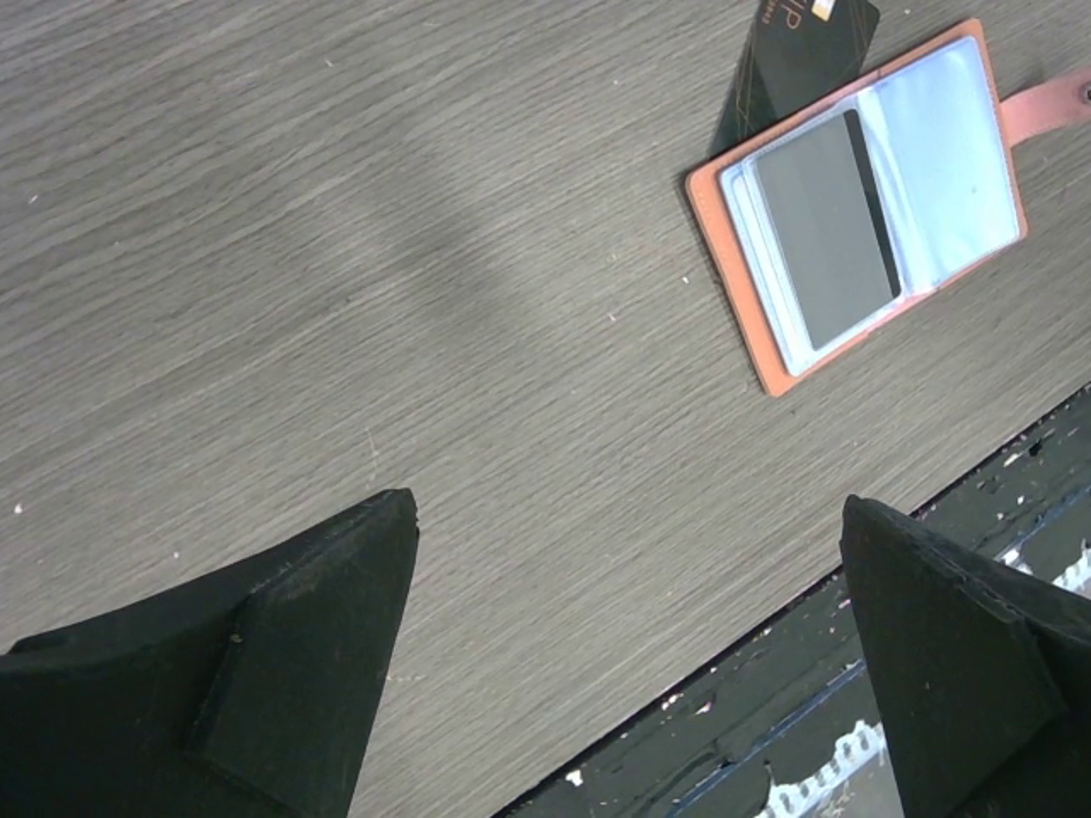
Should the black card at (812, 34) go down or up in the frame in order to reach the dark rectangle at (817, 179)? Down.
vertically in the picture, does the black card at (812, 34) go down or up to reach the card holder at (858, 205)? Down.
